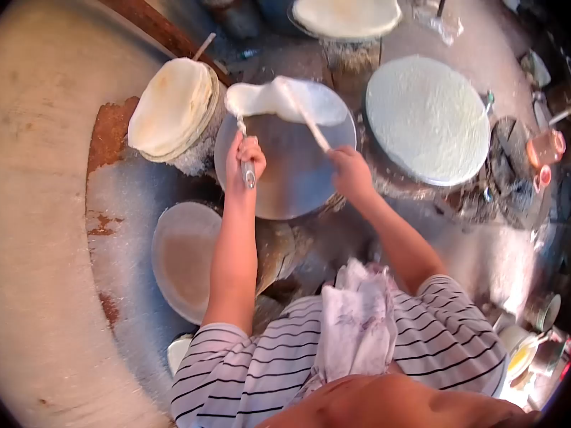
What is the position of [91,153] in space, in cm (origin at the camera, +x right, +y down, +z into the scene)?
(-77.0, -23.5, 59.3)

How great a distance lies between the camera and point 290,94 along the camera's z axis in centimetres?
48.5

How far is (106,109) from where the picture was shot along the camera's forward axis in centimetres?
58.8

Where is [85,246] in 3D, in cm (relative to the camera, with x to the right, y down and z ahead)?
(-77.6, 13.6, 57.9)

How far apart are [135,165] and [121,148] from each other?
0.359ft

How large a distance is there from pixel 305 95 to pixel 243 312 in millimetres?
494

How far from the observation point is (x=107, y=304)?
60.0 centimetres

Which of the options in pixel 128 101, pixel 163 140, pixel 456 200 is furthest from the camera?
pixel 456 200

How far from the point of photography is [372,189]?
1.278 feet

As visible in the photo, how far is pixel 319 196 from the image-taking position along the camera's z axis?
1.648ft

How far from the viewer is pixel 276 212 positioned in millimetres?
539

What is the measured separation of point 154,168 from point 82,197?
0.406 meters

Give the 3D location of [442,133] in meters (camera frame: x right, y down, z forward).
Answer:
(0.401, -0.199, 0.421)

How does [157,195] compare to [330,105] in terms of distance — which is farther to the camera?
[157,195]

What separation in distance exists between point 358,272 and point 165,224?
0.563m

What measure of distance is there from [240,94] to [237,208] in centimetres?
34.8

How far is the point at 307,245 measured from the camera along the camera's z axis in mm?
1007

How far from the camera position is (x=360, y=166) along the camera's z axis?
0.399 m

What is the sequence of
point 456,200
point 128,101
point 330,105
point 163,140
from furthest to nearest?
point 456,200
point 128,101
point 163,140
point 330,105

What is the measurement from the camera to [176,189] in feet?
3.506

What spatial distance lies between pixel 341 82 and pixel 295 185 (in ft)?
2.029
